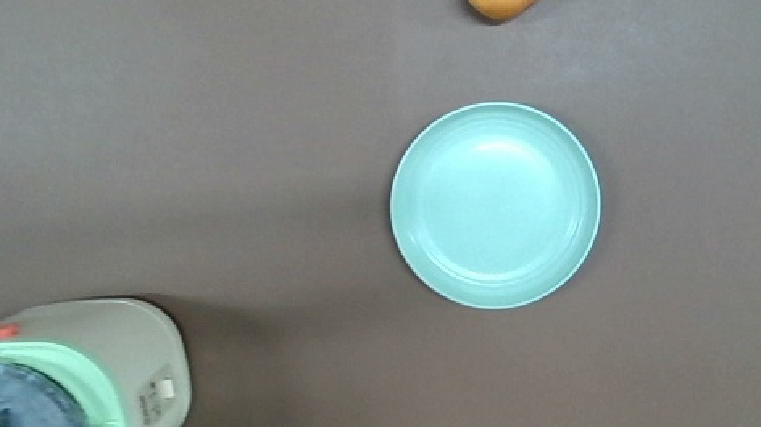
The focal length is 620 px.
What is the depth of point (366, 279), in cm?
63.5
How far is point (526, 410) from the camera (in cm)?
65.9
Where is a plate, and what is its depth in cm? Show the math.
Position in the image: (495, 198)
Edge pixels: (390, 205), (598, 205)
Span in the image = 598 − 390 = 208 px
Real span ≈ 19.9 cm
Distance from the camera = focal length × real span ÷ span in the image = 620 × 19.9 ÷ 208 = 59.3 cm
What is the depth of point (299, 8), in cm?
58.5
